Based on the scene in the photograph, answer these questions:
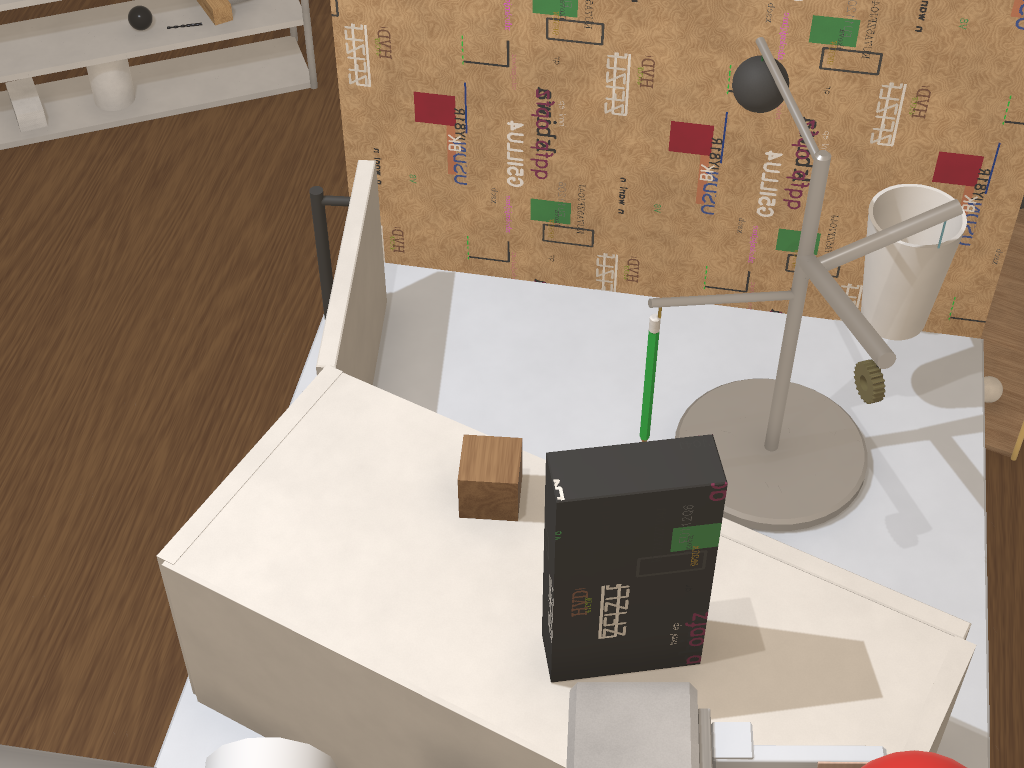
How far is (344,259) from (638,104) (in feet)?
0.977

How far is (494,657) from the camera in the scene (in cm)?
97.4

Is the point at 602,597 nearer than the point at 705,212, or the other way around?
the point at 602,597

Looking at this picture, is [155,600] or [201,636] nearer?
[201,636]

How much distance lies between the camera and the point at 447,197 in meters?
1.456

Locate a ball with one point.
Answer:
(757, 85)

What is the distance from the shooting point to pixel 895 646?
97.9cm

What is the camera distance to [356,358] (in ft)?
4.056

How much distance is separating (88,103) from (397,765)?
7.122 ft

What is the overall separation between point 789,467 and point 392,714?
16.46 inches

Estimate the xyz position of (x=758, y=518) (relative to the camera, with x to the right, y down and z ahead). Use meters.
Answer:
(0.186, 0.102, 1.230)

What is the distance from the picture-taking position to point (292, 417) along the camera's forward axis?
3.620 ft

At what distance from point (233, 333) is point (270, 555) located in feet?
5.198

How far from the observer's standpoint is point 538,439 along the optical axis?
1.301 metres

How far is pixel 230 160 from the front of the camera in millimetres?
2862

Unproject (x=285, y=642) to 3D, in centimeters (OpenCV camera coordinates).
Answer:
(-13.9, 15.9, 100.3)

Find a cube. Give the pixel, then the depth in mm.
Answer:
(490, 477), 1019 mm

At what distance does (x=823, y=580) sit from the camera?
1.012 metres

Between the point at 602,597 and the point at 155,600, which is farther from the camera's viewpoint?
the point at 155,600
